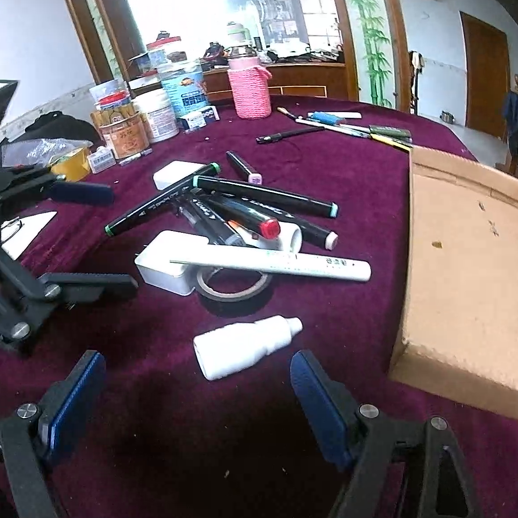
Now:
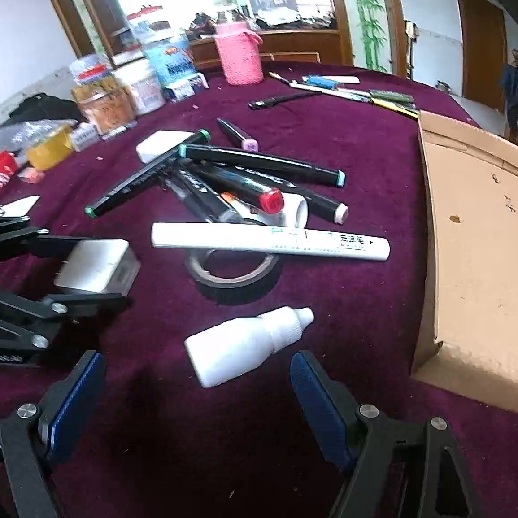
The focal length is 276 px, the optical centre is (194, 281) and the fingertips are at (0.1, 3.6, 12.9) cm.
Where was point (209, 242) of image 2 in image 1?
[215, 262]
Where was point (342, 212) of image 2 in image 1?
[332, 239]
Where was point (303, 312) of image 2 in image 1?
[293, 321]
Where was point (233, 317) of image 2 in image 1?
[233, 322]
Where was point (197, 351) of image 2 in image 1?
[201, 349]
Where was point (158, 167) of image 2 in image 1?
[172, 194]
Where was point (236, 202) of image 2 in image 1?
[240, 229]
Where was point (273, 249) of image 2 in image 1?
[268, 268]
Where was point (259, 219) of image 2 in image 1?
[259, 244]
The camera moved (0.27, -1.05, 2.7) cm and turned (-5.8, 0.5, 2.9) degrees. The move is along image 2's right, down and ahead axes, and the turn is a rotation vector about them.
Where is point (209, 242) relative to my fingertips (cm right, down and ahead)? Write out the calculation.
Match in image 1: (215, 262)
Lens distortion: too large to triangulate
Depth by eye ≈ 14.4 cm
Right of the camera = (x - centre x) × depth / focal length = (209 - 194) × 14.4 / 276 = 0.8 cm
Down from the camera = (y - centre y) × depth / focal length = (242 - 281) × 14.4 / 276 = -2.0 cm
From the fingertips = (right, down, depth) - fingertips = (0.8, -2.0, 14.4) - (0.1, 3.6, 12.9) = (0.7, -5.6, 1.5) cm
If I closed now, would that point be between the fingertips? no
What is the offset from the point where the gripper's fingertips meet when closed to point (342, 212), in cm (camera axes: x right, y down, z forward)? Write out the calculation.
Match in image 1: (332, 239)
Lens distortion: too large to triangulate
Depth by eye ≈ 16.4 cm
Right of the camera ≈ 10.0 cm
Down from the camera ≈ -4.7 cm
From the fingertips = (right, down, depth) - fingertips = (10.0, -4.7, 16.4) - (0.1, 3.6, 12.9) = (9.9, -8.3, 3.5) cm
If I closed now, would that point be between the fingertips? no
